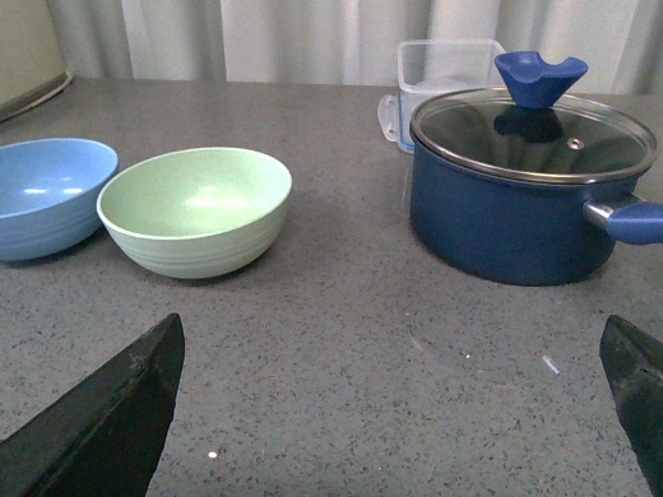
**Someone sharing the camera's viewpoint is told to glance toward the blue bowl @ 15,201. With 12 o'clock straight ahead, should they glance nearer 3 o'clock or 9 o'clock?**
9 o'clock

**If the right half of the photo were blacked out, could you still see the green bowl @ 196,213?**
Yes

